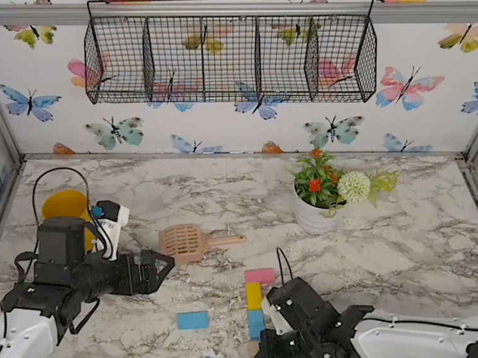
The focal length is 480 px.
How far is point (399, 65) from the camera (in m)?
1.084
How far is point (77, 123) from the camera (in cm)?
120.2
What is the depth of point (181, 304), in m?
0.970
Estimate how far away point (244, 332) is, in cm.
93.2
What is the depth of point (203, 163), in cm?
122.5
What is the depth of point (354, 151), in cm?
126.5
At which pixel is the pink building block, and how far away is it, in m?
(253, 276), 1.023 m
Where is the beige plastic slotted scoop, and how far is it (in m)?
(183, 243), 1.047 m
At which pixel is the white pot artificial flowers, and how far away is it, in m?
(322, 191), 0.970 m
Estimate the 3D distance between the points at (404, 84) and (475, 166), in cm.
33.5
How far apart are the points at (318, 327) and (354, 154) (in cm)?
65.8
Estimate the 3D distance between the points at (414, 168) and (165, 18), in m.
0.713
